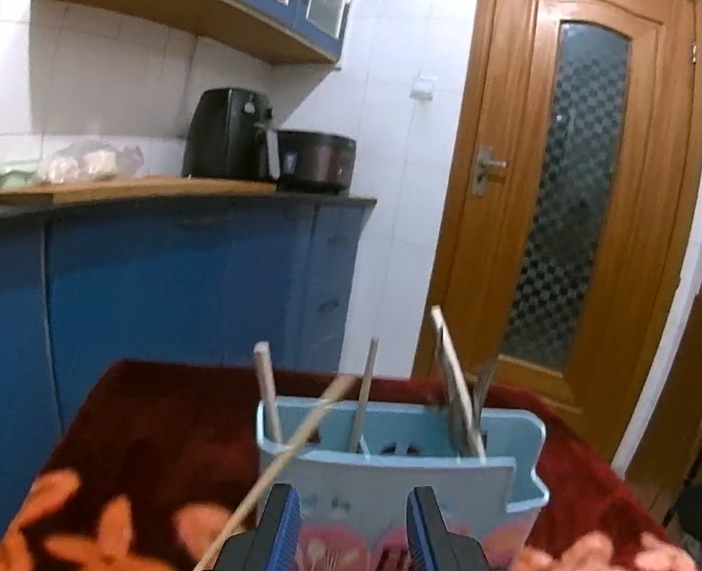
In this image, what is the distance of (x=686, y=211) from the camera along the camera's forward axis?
47.77 inches

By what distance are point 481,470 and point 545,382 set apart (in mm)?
1434

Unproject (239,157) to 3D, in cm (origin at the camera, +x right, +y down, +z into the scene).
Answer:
(-30.7, -36.8, 120.8)

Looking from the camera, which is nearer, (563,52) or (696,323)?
(696,323)

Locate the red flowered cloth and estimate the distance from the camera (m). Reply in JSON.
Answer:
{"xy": [133, 437], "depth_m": 0.363}

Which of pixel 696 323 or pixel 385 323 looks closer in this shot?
pixel 696 323

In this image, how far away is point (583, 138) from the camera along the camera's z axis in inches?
52.79

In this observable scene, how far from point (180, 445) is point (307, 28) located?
1.41 metres

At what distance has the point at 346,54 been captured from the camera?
1596 millimetres

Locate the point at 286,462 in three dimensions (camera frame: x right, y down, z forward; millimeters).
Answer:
(-33, 88, 213)

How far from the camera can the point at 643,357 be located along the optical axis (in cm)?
133.1

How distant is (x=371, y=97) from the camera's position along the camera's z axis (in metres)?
1.59

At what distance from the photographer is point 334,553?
0.22 metres

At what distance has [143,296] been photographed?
76.4cm

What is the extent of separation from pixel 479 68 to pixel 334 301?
1001 millimetres

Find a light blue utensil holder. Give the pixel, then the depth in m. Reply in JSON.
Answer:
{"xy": [403, 466], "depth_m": 0.215}

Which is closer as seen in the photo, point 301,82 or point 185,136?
point 185,136

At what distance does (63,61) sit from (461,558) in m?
1.30

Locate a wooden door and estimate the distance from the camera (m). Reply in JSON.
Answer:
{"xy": [577, 175], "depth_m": 1.371}

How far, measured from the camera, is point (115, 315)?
0.71m
